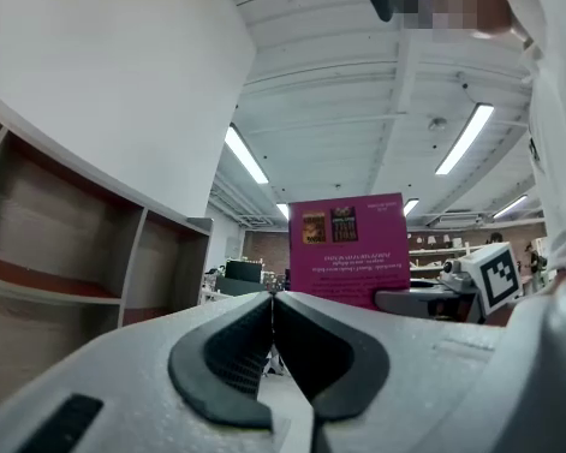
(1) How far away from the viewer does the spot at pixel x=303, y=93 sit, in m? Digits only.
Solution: 1.614
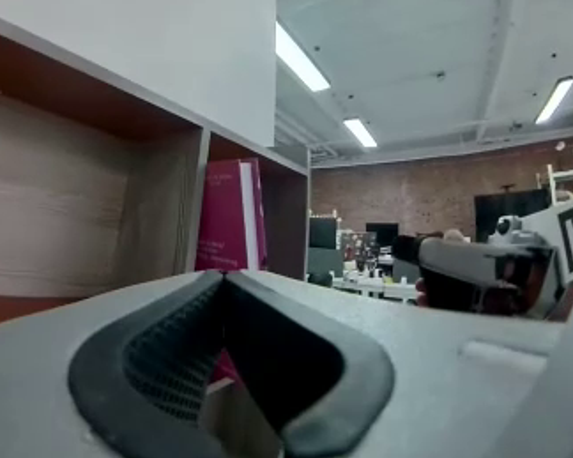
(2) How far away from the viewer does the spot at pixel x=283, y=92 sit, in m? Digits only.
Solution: 3.184
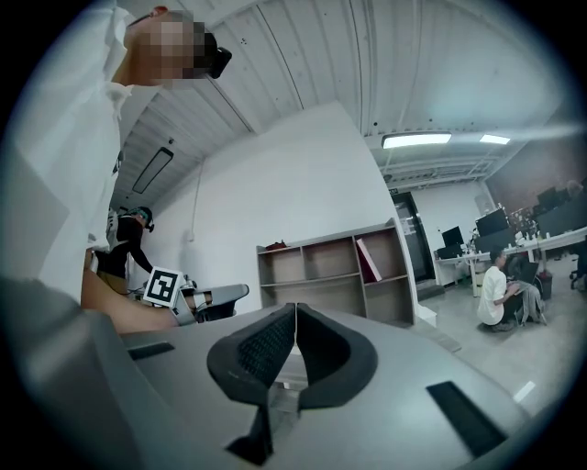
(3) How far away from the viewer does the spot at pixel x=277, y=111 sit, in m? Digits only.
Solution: 1.327
